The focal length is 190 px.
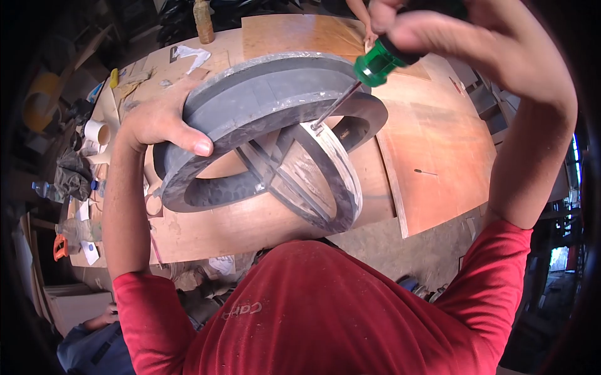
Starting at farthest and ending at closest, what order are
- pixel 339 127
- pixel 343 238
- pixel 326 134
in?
pixel 343 238 > pixel 339 127 > pixel 326 134

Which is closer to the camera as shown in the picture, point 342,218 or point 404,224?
point 342,218

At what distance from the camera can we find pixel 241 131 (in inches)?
6.94

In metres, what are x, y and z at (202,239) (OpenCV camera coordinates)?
(-0.336, 0.153, 0.585)

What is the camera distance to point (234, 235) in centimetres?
60.5

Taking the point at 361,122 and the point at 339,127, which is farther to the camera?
the point at 339,127

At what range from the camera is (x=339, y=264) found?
31.2 centimetres

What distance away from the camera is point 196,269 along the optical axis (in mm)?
1286

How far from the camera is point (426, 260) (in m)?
1.547

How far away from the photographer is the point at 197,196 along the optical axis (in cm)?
41.4

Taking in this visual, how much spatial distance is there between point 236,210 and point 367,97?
1.778ft

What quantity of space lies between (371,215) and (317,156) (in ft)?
1.740

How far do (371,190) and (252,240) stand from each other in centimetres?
47.0

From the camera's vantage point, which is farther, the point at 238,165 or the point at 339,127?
the point at 238,165

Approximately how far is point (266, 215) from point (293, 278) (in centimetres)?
38.0

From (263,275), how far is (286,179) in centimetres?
20.0

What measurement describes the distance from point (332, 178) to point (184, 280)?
1.728 metres

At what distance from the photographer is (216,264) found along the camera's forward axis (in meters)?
1.295

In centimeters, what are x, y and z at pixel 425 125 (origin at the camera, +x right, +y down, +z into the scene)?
(60.9, -33.8, 76.0)

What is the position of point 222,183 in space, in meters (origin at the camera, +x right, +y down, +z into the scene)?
(-0.229, -0.032, 0.531)

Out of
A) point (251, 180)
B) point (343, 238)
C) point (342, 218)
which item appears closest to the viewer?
point (342, 218)

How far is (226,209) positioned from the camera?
62.2 centimetres

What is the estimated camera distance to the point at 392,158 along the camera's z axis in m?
0.696
